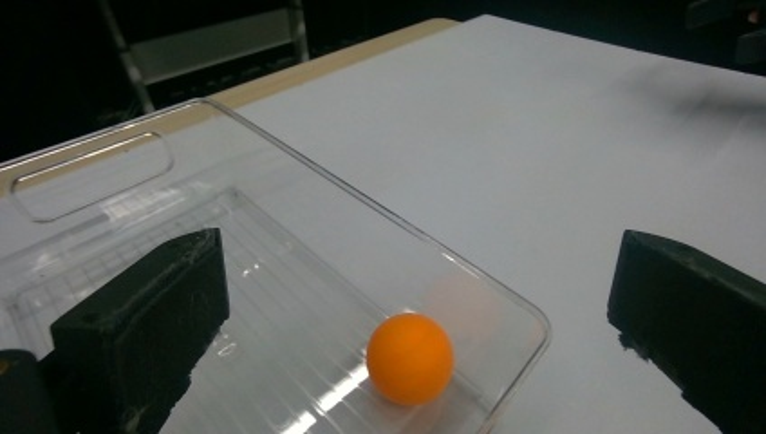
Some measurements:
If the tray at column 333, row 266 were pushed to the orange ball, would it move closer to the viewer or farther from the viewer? closer
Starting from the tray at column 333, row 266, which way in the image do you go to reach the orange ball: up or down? down
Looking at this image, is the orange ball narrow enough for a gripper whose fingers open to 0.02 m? No
